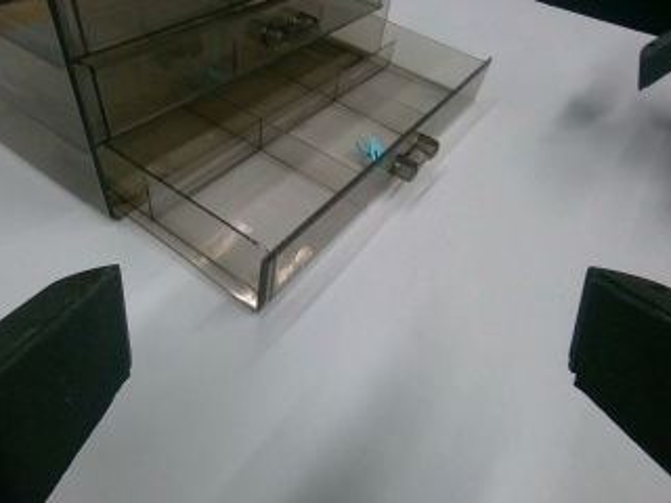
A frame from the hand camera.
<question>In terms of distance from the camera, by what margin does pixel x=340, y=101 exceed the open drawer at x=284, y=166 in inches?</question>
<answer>2.0</answer>
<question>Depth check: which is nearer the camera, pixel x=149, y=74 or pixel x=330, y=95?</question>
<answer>pixel x=149, y=74</answer>
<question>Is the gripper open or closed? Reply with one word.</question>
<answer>Open</answer>
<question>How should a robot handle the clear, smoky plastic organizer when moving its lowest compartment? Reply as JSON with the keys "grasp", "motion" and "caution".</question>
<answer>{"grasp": "hold the knobs on the front", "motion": "push or pull slowly in a straight line", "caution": "use gentle force, as rigid plastic can crack or scratch"}</answer>
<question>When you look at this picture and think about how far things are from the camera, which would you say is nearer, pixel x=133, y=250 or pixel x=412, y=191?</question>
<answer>pixel x=133, y=250</answer>
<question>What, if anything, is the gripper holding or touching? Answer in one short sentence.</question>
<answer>The gripper is not holding or touching anything.</answer>
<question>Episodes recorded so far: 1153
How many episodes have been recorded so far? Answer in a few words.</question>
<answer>1153 episodes</answer>
